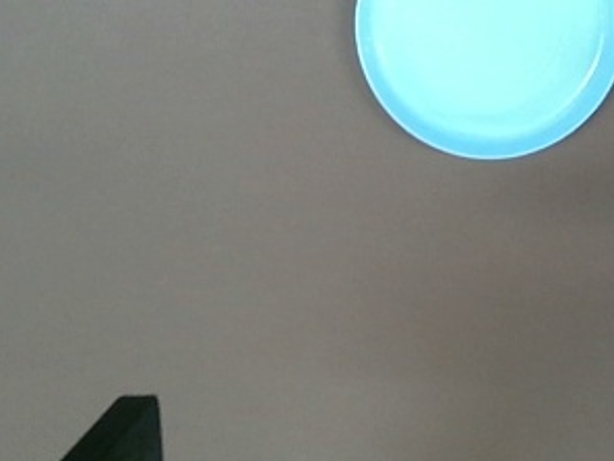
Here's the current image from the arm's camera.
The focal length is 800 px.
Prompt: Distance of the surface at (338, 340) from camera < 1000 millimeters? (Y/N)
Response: Y

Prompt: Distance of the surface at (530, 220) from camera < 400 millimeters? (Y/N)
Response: N

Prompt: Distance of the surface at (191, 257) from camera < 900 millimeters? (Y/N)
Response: Y

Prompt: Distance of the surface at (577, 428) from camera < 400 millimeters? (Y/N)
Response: N

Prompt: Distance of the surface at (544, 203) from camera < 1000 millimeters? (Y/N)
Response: Y

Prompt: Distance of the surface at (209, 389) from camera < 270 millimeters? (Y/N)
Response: N

